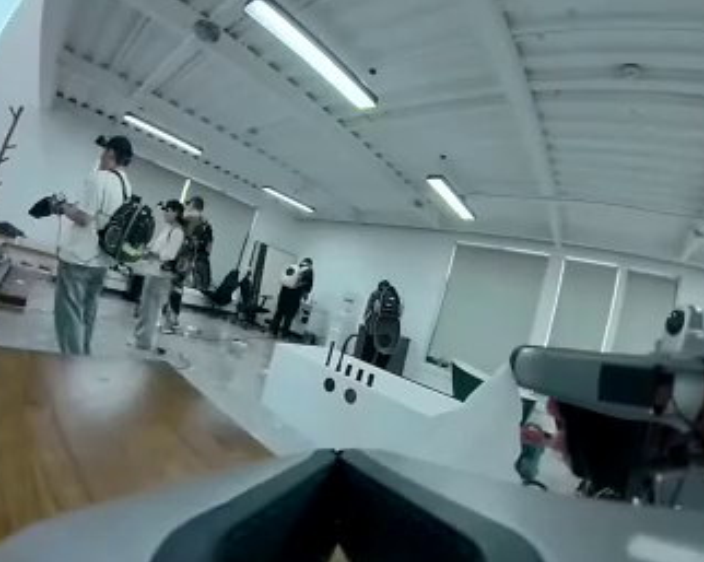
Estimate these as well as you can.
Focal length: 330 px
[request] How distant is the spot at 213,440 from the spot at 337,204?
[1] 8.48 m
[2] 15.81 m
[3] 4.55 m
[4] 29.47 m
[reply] [3] 4.55 m
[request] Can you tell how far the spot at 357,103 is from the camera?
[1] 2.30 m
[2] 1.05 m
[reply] [1] 2.30 m
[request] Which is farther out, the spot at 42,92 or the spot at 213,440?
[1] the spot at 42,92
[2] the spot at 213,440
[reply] [1] the spot at 42,92
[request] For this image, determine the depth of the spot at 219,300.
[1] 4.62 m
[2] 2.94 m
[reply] [1] 4.62 m
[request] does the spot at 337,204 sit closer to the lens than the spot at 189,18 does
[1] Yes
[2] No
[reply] [2] No
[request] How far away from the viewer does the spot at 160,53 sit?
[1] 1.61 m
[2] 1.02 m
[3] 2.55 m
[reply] [3] 2.55 m
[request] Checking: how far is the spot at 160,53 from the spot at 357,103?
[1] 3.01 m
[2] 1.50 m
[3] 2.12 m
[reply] [3] 2.12 m
